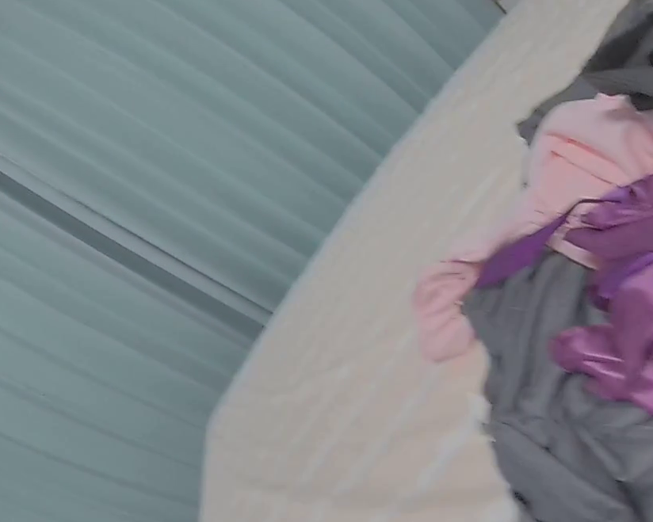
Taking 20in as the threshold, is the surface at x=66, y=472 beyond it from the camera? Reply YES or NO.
YES
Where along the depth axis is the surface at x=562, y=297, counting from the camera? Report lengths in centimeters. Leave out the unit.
20.8
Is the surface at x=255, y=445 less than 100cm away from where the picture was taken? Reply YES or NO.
YES
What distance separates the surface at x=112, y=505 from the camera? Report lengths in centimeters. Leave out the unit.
139.5
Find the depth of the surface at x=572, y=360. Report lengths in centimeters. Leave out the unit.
16.0
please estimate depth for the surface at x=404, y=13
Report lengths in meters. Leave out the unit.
1.288
